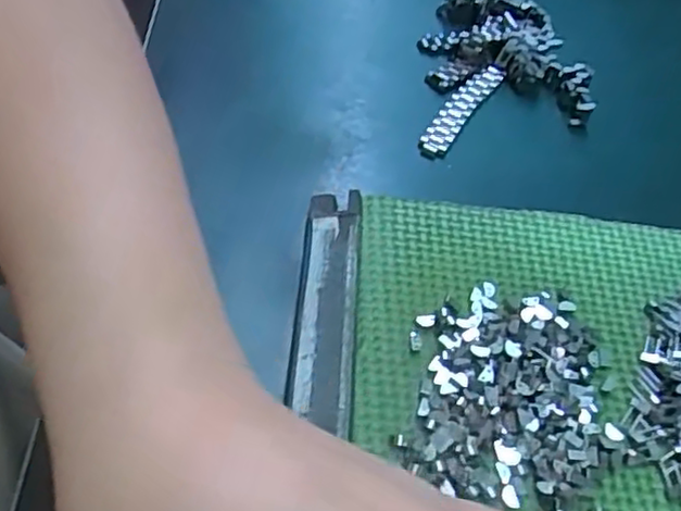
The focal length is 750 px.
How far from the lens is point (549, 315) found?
267mm

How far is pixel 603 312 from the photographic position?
0.275 metres

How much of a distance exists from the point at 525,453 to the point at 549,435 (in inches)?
0.43

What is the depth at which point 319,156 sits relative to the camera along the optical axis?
31.9 cm

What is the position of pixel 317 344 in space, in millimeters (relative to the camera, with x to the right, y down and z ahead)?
(-7, 29, 241)

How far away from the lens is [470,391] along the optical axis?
24.0 centimetres

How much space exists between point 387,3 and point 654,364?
0.777 ft

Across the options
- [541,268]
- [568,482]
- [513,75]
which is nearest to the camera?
[568,482]

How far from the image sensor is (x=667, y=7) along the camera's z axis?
44.8 cm

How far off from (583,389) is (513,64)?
18.0cm

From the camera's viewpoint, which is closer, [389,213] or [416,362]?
[416,362]

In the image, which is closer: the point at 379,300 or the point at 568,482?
the point at 568,482

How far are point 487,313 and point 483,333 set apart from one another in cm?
1.1

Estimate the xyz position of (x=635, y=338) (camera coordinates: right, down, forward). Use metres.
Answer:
(0.107, 0.030, 0.270)

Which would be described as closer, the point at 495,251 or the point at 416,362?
the point at 416,362

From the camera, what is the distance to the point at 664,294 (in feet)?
0.930

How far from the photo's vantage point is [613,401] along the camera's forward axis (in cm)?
25.0

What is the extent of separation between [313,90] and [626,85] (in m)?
0.175

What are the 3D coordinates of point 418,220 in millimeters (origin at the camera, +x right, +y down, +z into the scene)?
(31, -14, 290)

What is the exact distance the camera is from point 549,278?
28.2cm

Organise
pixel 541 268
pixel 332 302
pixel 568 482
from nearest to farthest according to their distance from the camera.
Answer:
pixel 568 482 < pixel 332 302 < pixel 541 268

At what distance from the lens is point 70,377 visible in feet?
0.539
